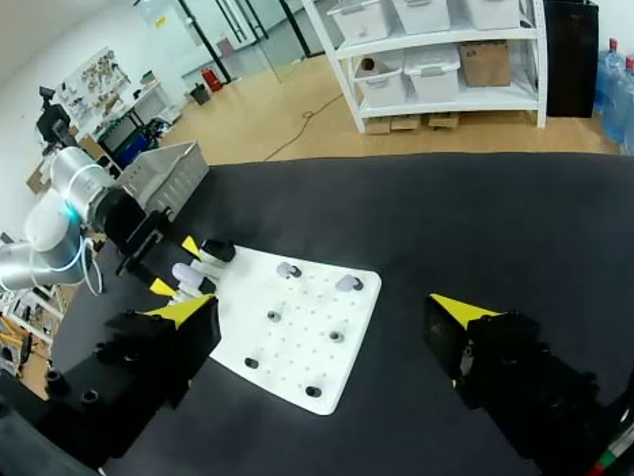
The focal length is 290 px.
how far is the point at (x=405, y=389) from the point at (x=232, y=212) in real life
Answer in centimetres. 39.3 cm
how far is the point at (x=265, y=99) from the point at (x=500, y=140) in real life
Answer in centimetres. 246.1 cm
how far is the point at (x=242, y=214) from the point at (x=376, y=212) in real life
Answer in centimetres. 23.3 cm
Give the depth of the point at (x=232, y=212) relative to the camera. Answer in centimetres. 49.0 cm
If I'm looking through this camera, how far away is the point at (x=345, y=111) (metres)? 2.032 m
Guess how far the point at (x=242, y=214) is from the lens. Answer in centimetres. 47.4 cm
